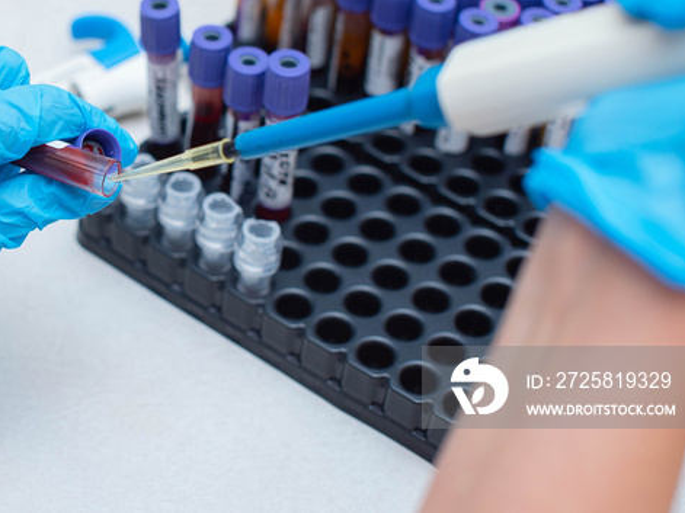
* **the purple tube cap located at (x=245, y=79) depth (from camera):** 47.8 centimetres.
* **camera range to the rack of test tubes located at (x=362, y=196):** 51.8 centimetres.
* **the test tube located at (x=278, y=111) camera range:** 47.7 centimetres.
* **the small plastic vial located at (x=179, y=211) camera depth:** 48.7 centimetres.
* **pixel (x=640, y=221) vs pixel (x=166, y=416) farther:** Pixel (x=166, y=416).
* **pixel (x=332, y=45) range from camera:** 56.4 centimetres.
